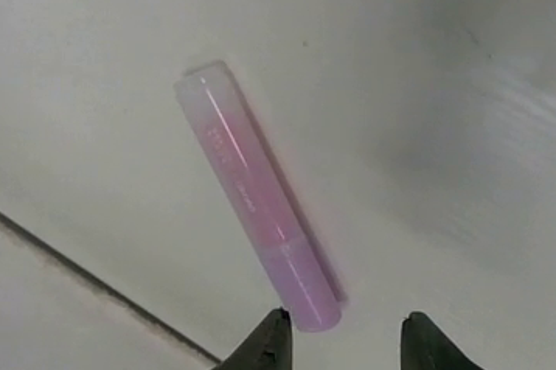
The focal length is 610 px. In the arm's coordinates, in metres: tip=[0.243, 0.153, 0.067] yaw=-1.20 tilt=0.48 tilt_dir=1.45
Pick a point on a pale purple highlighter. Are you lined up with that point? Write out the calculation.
Pale purple highlighter: at (210, 95)
Spot straight below the gripper: (448, 167)
Gap right in the picture ≈ -0.089 m
Gap up in the picture ≈ 0.013 m
Picture right, in the arm's axes = (cos(yaw), sin(yaw)) = (cos(-1.20), sin(-1.20)) = (0.362, -0.932)
Picture up, in the arm's axes = (-sin(yaw), cos(yaw)) = (0.932, 0.362)
Move = gap right × picture right + gap up × picture up = -0.089 × (0.362, -0.932) + 0.013 × (0.932, 0.362) = (-0.020, 0.088) m
Goal = tip + move = (0.243, 0.153) + (-0.020, 0.088) = (0.223, 0.241) m
Length of the move = √((-0.020)² + 0.088²) = 0.090 m
Lined up (within 0.02 m)? 0.090 ≥ 0.02, so no
